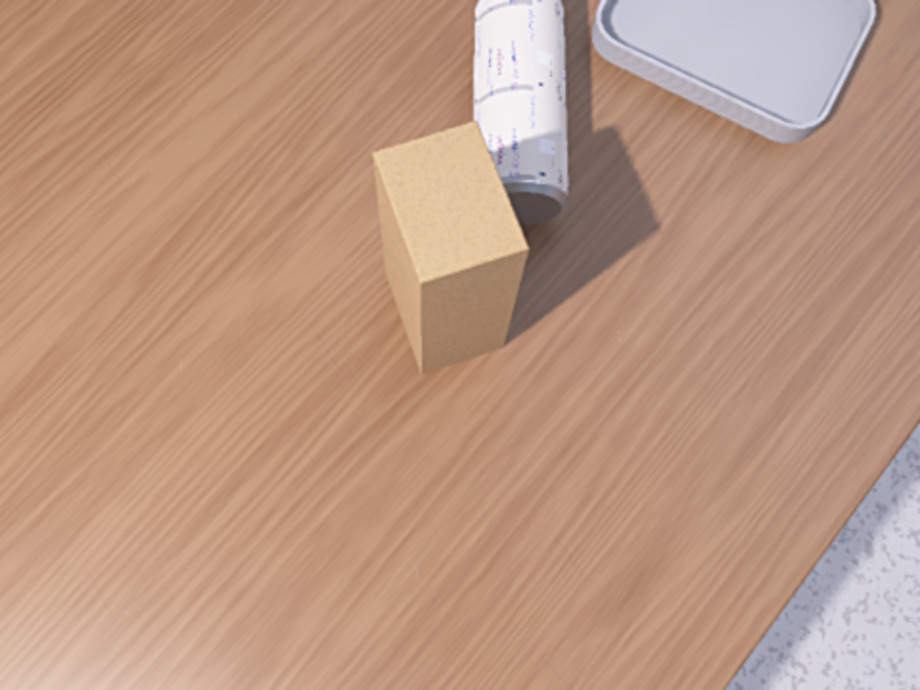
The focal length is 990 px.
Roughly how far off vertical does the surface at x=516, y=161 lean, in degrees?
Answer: Approximately 79 degrees.
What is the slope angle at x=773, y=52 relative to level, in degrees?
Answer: Approximately 0 degrees.
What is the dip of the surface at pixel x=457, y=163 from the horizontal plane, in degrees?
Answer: Approximately 0 degrees.
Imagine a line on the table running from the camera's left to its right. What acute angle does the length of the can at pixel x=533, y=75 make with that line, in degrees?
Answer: Approximately 90 degrees.
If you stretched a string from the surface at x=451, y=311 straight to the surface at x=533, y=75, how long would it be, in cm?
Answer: Approximately 17 centimeters.
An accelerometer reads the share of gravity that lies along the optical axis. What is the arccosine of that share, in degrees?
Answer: Approximately 17 degrees.
